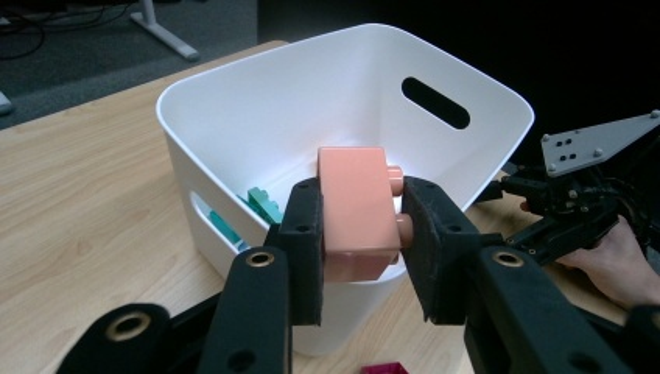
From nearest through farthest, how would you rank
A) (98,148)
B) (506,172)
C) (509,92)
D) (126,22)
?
(509,92) < (98,148) < (506,172) < (126,22)

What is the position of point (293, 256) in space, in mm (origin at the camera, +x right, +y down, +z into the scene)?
(-8, 15, 74)

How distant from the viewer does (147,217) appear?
31.1 cm

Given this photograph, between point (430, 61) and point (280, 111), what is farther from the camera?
point (430, 61)

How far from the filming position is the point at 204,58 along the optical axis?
5.350ft

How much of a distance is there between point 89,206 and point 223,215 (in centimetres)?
20.1

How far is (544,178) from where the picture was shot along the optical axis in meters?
0.355

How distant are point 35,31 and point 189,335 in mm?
2077

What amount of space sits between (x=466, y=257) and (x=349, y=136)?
1.161 ft

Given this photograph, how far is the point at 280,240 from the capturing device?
0.075m

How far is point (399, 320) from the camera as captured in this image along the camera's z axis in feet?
0.967

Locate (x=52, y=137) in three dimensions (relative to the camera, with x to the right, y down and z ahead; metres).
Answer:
(-0.290, -0.052, 0.350)

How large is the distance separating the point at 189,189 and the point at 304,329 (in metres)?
0.113

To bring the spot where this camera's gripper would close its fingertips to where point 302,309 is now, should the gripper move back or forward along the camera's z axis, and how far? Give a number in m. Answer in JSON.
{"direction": "back", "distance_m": 0.037}

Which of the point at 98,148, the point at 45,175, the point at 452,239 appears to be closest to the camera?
the point at 452,239

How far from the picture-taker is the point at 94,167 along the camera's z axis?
1.102ft

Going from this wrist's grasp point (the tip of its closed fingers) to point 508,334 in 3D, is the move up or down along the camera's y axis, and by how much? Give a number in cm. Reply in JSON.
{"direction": "down", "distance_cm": 1.6}

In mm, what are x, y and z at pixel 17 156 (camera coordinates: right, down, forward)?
(-304, -30, 327)

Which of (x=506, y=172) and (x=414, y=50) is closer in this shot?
(x=414, y=50)

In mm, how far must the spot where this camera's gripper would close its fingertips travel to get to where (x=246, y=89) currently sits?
185

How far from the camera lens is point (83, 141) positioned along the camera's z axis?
1.164ft

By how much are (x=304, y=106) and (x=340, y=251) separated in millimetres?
262

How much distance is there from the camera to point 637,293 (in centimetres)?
31.6

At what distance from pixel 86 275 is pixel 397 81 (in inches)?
13.32

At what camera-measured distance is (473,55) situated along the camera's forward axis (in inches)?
23.25

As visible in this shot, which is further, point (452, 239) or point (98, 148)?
point (98, 148)

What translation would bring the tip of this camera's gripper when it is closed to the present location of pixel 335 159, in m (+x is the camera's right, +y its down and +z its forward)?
(-0.008, -0.016, -0.004)
